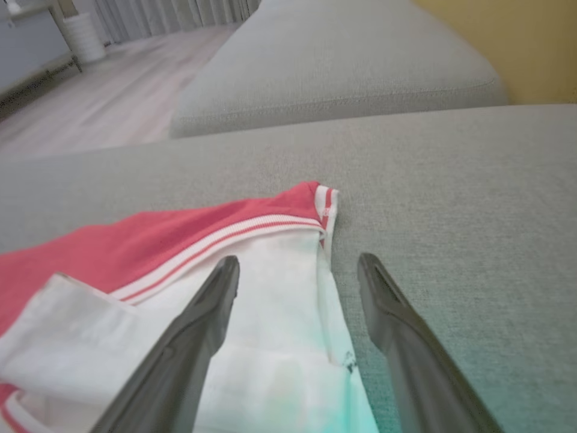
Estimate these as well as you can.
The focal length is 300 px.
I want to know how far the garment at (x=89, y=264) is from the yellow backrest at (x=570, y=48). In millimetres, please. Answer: 569 millimetres
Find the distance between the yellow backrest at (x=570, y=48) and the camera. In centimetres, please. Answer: 37.1 centimetres
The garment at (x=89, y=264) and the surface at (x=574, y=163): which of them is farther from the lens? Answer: The surface at (x=574, y=163)
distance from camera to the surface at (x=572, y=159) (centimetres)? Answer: 19.7 centimetres
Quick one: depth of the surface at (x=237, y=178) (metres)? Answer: 0.231 metres
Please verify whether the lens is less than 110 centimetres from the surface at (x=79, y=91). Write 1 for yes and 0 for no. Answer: 0
